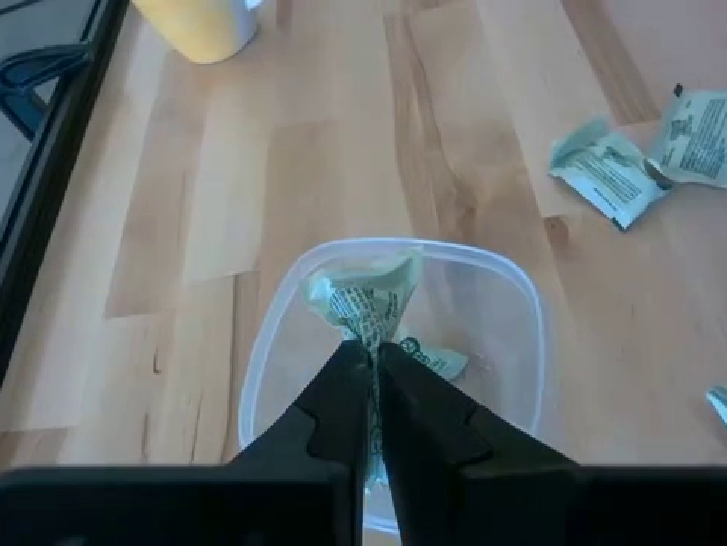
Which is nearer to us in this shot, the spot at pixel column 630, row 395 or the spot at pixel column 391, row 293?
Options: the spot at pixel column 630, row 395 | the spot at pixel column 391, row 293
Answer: the spot at pixel column 391, row 293
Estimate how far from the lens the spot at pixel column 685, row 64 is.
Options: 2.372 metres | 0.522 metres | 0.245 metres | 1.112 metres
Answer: 0.245 metres
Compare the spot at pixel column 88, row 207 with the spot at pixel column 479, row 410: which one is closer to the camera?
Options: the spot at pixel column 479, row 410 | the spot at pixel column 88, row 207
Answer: the spot at pixel column 479, row 410
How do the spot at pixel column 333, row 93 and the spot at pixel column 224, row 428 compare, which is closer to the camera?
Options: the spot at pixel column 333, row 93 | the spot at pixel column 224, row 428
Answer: the spot at pixel column 224, row 428
